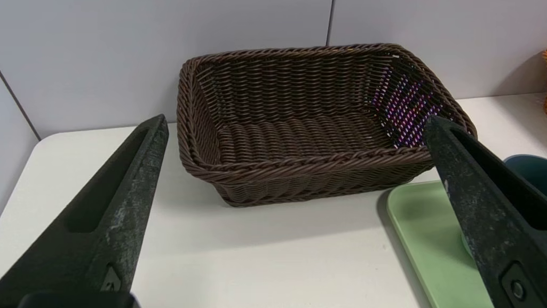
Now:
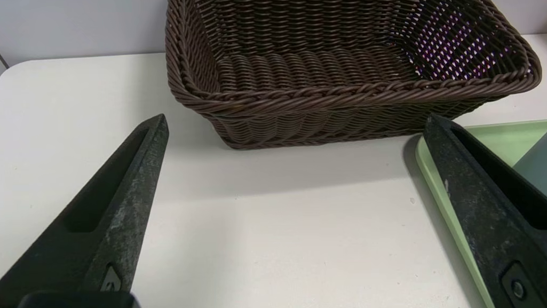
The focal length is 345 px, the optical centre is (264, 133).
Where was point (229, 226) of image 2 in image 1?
[229, 274]
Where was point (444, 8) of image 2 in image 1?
[405, 82]
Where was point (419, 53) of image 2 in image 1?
[388, 118]
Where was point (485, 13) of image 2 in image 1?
[435, 89]
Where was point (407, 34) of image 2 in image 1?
[378, 103]
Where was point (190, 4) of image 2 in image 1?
[195, 88]
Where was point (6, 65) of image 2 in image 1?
[38, 138]
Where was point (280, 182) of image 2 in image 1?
[272, 234]
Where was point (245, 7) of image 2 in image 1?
[240, 86]
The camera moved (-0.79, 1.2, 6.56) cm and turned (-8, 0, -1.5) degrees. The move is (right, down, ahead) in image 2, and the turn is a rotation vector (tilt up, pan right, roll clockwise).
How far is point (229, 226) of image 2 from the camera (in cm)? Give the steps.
Match in image 1: (229, 274)
Lens distortion: small
With the camera's turn undone = (229, 274) rotated by (8, 0, 1.5) degrees = (228, 220)
Shift in y = 220 - 226 = -6 px, too small to triangulate
Depth ≈ 28.1 cm
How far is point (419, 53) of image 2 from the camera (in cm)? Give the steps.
Match in image 1: (388, 118)
Lens distortion: small
With the camera's turn undone = (388, 118) rotated by (8, 0, 1.5) degrees = (391, 72)
Shift in x = 391 - 419 = -28 px
Pixels from centre = 391 - 264 = 127 px
Depth = (focal length · move right - pixels from centre · move ahead) / shift = (345 · (-0.79) - 127 · 6.56) / (-28) = (-272.55 - 833.12) / (-28) = -1105.67 / (-28) = 39.5 cm
